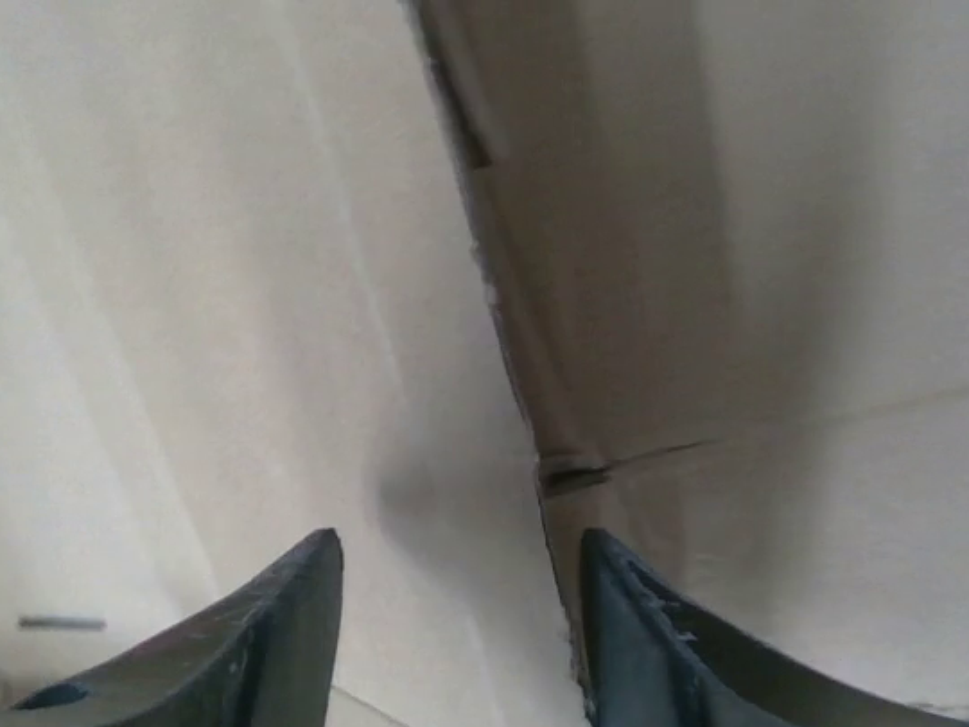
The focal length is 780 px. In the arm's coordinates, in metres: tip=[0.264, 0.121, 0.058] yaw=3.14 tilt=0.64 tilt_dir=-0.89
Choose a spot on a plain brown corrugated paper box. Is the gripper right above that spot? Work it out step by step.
Plain brown corrugated paper box: at (858, 219)
Where the gripper would land: (481, 521)
Error right in the picture ~ 0.059 m
Error up in the picture ~ 0.062 m
Picture right, in the arm's axes = (cos(yaw), sin(yaw)) = (cos(3.14), sin(3.14)) = (-1.000, 0.002)
Picture up, in the arm's axes = (-sin(yaw), cos(yaw)) = (-0.002, -1.000)
Move = error right * picture right + error up * picture up = 0.059 * (-1.000, 0.002) + 0.062 * (-0.002, -1.000) = (-0.059, -0.062) m
New position = tip + move = (0.264, 0.121) + (-0.059, -0.062) = (0.205, 0.059) m
Distance to move = sqrt((-0.059)**2 + (-0.062)**2) = 0.086 m
Lined up (within 0.02 m)? 0.086 >= 0.02, so no
